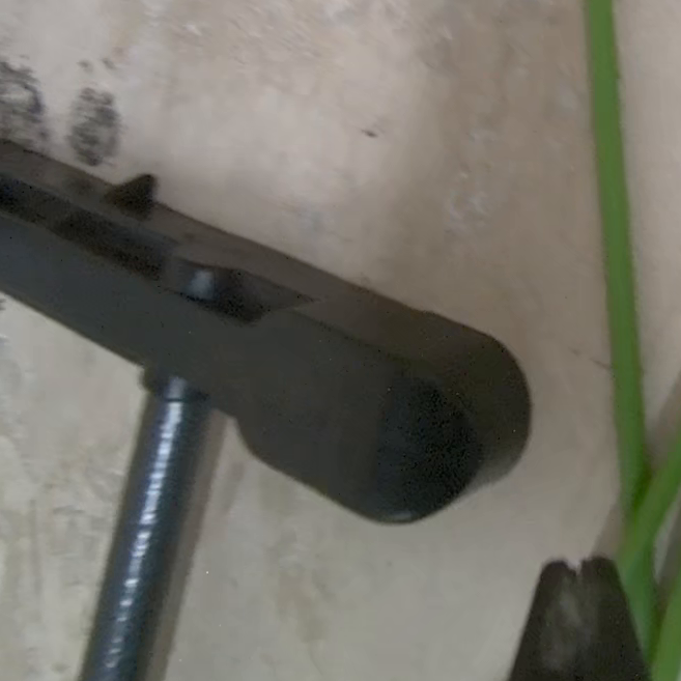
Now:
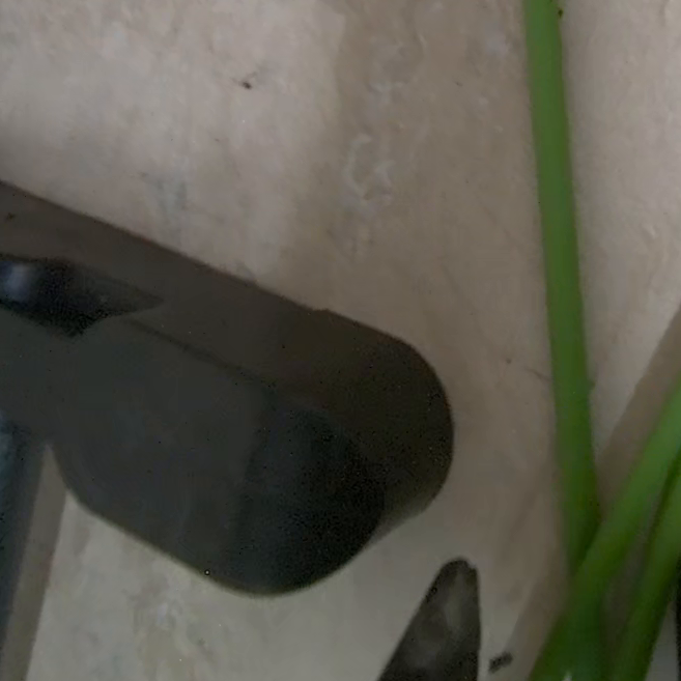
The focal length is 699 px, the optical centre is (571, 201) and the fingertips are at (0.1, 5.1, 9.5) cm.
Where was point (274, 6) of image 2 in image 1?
[393, 73]
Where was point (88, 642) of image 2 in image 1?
[230, 586]
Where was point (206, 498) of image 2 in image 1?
[348, 448]
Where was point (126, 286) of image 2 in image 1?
[284, 288]
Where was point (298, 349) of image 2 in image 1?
[417, 337]
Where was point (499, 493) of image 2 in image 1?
[568, 464]
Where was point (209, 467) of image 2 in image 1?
[351, 424]
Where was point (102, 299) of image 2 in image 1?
[264, 298]
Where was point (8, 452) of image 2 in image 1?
[188, 418]
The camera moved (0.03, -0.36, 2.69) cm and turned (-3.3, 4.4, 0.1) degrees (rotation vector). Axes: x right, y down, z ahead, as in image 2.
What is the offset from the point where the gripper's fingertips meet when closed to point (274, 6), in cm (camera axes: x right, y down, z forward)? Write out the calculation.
In image 1: (393, 73)
Lens distortion: small
Corrected for the turn = (393, 73) rotated by (3.3, -4.4, -0.1) degrees = (332, 28)
Parallax in x = 332 - 274 = 58 px
Pixels from centre = 332 - 571 = -239 px
Depth = (focal length * move right - pixels from centre * move ahead) / parallax = (699 * 0.03 - (-239) * 2.69) / 58 = (20.97 - (-642.91)) / 58 = 663.88 / 58 = 11.4 cm
Right of the camera ≈ -4.9 cm
Down from the camera ≈ -3.0 cm
Offset = (right, down, depth) - fingertips = (-4.9, -3.0, 11.4) - (0.1, 5.1, 9.5) = (-5.0, -8.1, 1.9) cm
Between the fingers? no
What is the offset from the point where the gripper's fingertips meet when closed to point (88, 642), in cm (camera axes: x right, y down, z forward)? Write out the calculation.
In image 1: (230, 586)
Lens distortion: small
Corrected for the turn = (230, 586) rotated by (3.3, -4.4, -0.1) degrees = (173, 550)
Parallax in y = 550 - 642 = -92 px
Pixels from centre = 550 - 201 = 349 px
Depth = (focal length * move down - pixels from centre * move ahead) / parallax = (699 * (-0.36) - 349 * 2.69) / (-92) = (-251.64 - 938.81) / (-92) = -1190.45 / (-92) = 12.9 cm
Right of the camera ≈ -9.0 cm
Down from the camera ≈ 7.6 cm
Offset = (right, down, depth) - fingertips = (-9.0, 7.6, 12.9) - (0.1, 5.1, 9.5) = (-9.1, 2.5, 3.4) cm
Between the fingers? no
